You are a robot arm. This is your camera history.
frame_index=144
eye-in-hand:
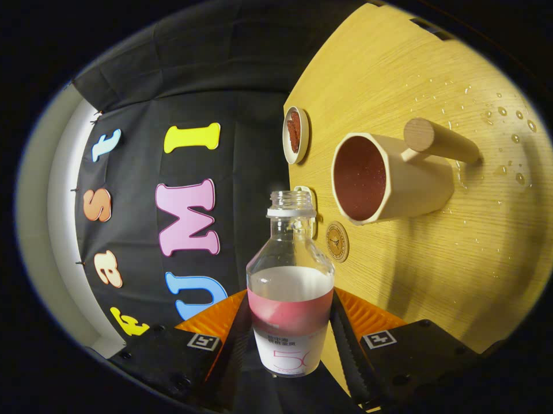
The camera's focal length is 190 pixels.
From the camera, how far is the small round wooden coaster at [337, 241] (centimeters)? 36.0
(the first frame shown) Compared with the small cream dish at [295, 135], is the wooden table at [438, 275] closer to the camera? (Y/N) Y
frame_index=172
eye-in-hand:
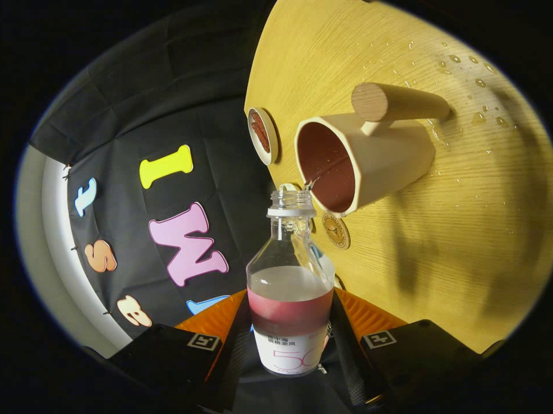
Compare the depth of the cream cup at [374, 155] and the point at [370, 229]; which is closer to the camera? cream cup at [374, 155]
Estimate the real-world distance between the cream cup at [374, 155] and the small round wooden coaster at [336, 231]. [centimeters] 29.5
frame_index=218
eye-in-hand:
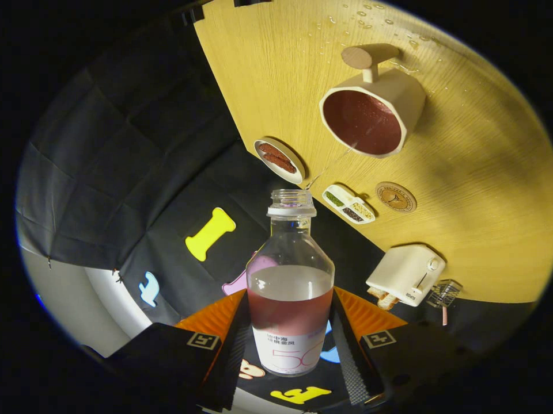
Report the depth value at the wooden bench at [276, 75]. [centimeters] 27.7
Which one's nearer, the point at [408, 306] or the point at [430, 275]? point at [430, 275]
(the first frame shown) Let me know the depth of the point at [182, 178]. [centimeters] 76.4
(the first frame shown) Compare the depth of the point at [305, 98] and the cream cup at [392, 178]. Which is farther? point at [305, 98]
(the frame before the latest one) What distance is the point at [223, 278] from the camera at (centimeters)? 71.6
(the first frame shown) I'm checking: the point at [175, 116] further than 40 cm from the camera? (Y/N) Y
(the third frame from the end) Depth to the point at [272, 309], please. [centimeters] 10.0
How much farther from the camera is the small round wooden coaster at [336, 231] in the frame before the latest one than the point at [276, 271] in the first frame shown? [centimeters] 24.9
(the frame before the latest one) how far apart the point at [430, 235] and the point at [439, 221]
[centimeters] 2.5
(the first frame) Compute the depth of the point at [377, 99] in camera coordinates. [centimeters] 22.9
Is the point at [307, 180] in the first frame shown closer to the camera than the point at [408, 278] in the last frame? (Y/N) N
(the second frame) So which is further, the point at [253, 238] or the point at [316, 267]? point at [253, 238]
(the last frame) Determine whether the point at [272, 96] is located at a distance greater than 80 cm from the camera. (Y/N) N
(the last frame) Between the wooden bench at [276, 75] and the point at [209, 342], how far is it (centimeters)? 42.4
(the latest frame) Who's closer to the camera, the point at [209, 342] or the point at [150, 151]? point at [209, 342]
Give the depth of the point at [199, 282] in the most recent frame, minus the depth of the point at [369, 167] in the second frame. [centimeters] 73.7
